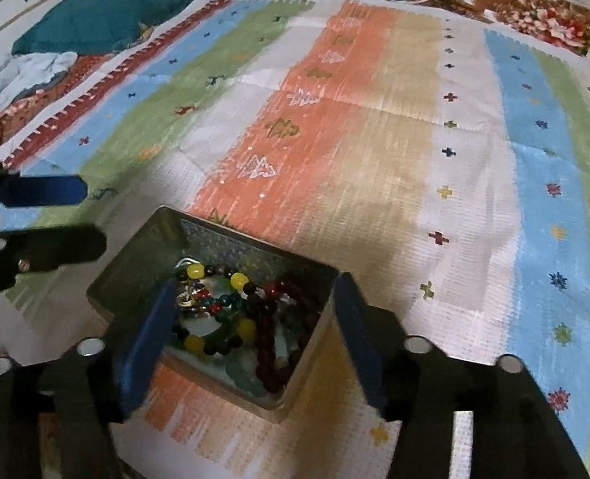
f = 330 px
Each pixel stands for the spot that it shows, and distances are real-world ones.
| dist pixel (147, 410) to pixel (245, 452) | 7.6 cm |
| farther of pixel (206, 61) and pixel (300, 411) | Pixel (206, 61) |
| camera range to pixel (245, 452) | 18.6 cm |
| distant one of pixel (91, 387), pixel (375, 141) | Pixel (375, 141) |
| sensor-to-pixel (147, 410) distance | 20.0 cm |
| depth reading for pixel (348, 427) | 19.1 cm |
